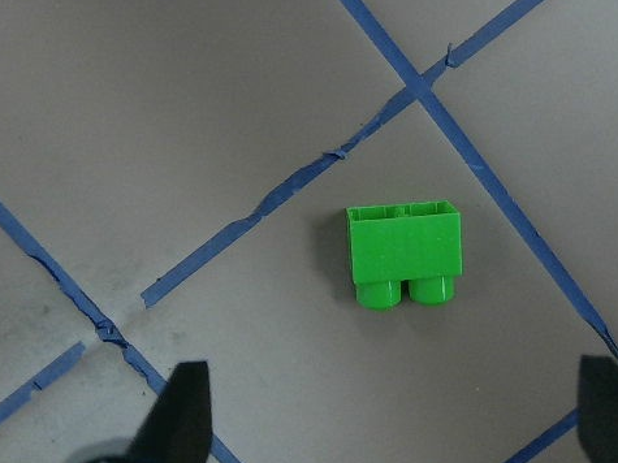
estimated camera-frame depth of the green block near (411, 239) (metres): 0.338
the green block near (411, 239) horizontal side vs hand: right
